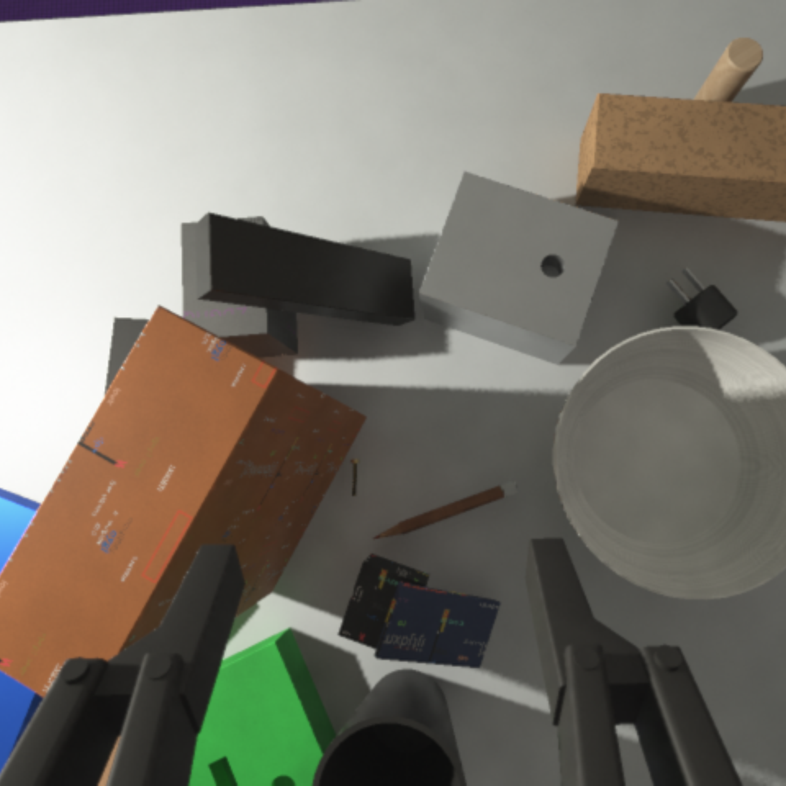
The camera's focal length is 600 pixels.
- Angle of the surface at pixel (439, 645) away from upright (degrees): 51
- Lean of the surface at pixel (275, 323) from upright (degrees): 0
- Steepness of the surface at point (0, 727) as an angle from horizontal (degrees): 0
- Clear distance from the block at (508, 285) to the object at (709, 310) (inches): 1.8
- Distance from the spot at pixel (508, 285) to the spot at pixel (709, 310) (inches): 5.2
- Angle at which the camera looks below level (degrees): 81
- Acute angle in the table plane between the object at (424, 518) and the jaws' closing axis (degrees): 19
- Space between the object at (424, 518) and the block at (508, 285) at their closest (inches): 3.2
